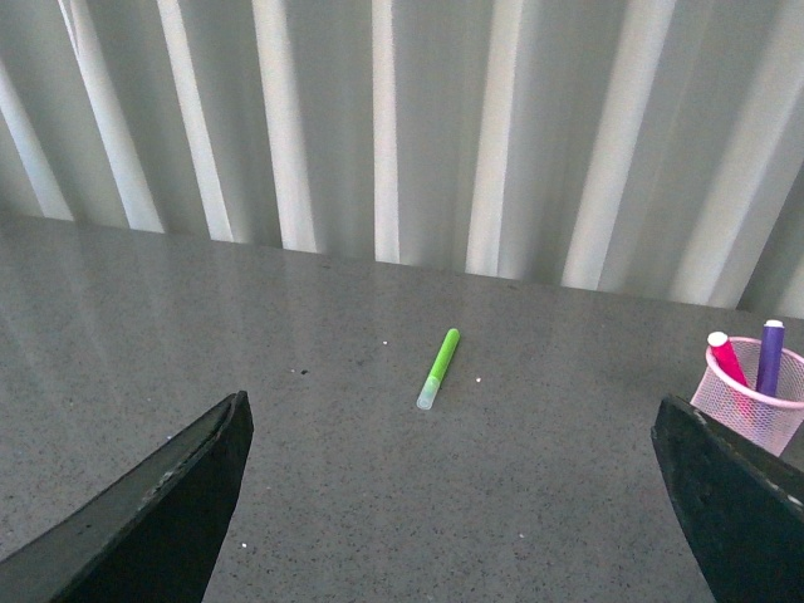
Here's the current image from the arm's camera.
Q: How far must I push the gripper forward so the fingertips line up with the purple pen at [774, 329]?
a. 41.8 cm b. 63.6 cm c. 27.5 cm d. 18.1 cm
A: c
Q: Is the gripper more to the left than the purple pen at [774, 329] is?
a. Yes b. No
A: a
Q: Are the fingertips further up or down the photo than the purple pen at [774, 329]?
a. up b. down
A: b
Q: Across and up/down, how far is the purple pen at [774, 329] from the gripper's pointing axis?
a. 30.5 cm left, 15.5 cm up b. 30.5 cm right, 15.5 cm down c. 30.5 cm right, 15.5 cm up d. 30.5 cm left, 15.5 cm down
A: b
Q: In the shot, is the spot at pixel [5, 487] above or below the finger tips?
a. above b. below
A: b
